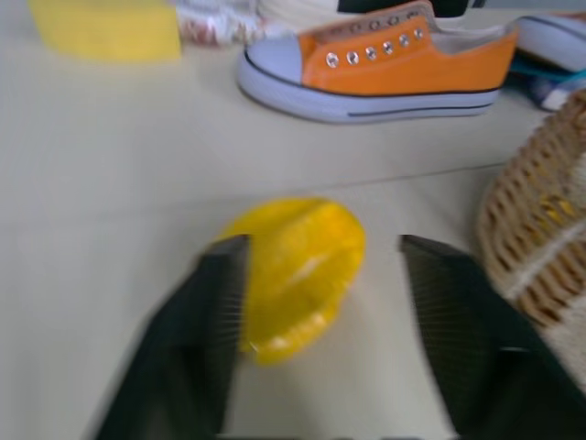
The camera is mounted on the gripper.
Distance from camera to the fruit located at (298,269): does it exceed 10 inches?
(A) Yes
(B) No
(B) No
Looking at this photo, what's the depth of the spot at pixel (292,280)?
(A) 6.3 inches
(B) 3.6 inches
(A) 6.3 inches
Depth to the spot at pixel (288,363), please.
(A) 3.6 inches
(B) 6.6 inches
(B) 6.6 inches
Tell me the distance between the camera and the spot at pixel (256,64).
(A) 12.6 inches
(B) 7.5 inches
(A) 12.6 inches
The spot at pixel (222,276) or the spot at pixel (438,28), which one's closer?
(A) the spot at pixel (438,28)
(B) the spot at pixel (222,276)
(B) the spot at pixel (222,276)
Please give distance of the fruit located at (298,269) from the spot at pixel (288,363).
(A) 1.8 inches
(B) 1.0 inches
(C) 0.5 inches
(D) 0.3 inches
(A) 1.8 inches
